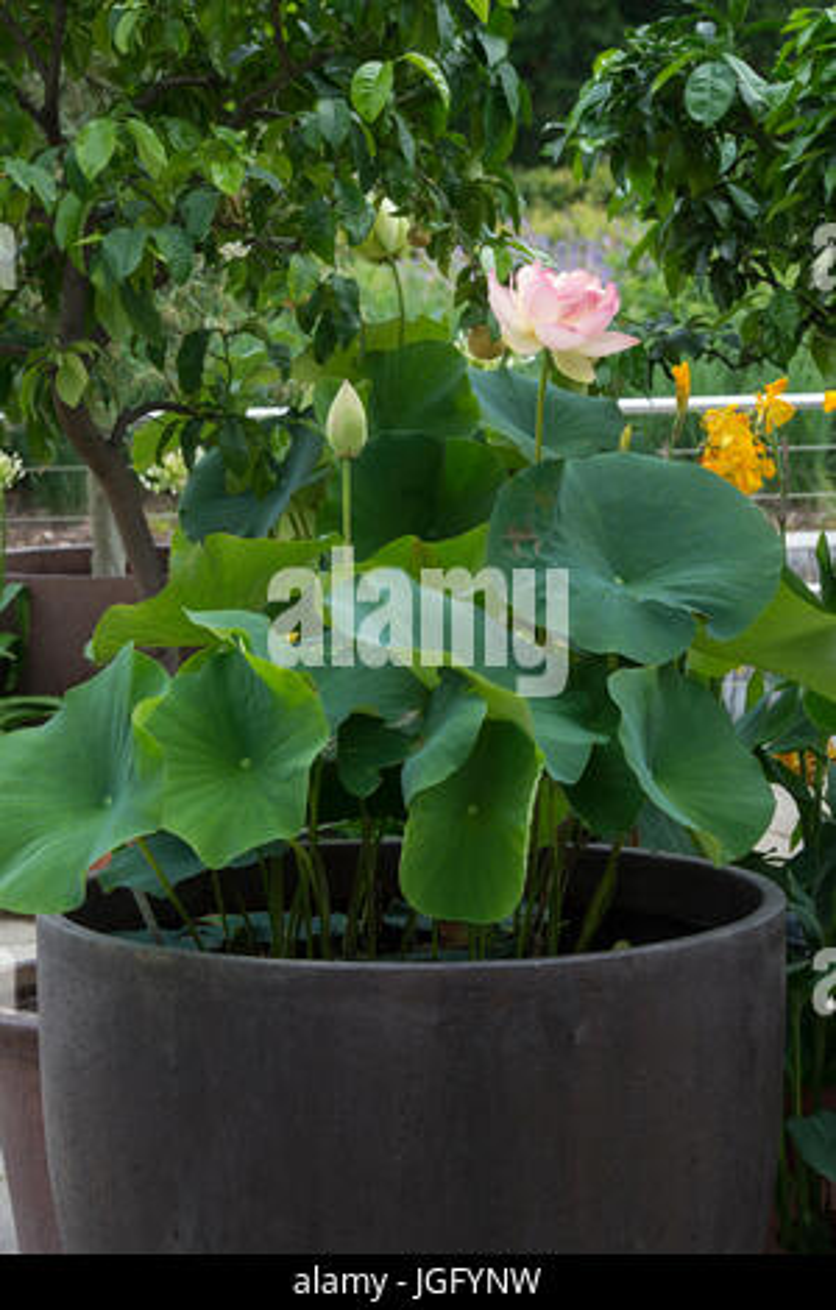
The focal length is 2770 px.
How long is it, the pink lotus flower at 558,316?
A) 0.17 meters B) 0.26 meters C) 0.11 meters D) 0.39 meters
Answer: A)
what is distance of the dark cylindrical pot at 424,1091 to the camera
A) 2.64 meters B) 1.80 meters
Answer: A)
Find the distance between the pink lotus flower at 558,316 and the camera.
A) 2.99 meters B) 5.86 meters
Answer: A)
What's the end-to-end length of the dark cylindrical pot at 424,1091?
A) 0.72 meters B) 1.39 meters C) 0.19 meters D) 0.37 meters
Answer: A)
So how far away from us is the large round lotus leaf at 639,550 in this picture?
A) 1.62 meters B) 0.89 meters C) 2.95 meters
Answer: C)
